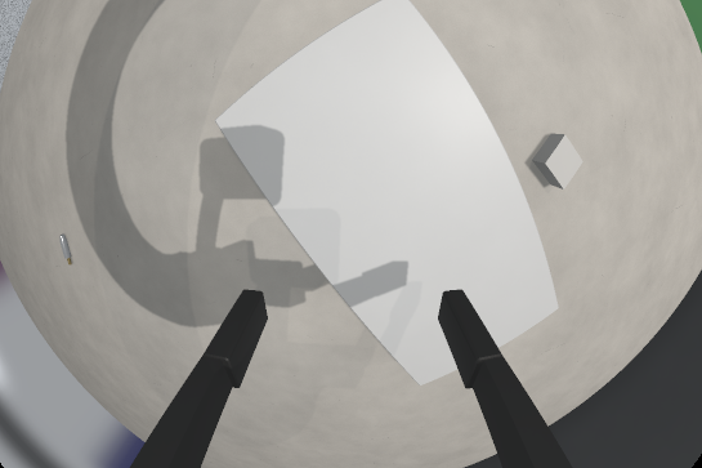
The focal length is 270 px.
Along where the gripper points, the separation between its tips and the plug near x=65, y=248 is 9 cm.
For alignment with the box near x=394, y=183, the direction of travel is right.
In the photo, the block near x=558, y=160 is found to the right of the gripper.
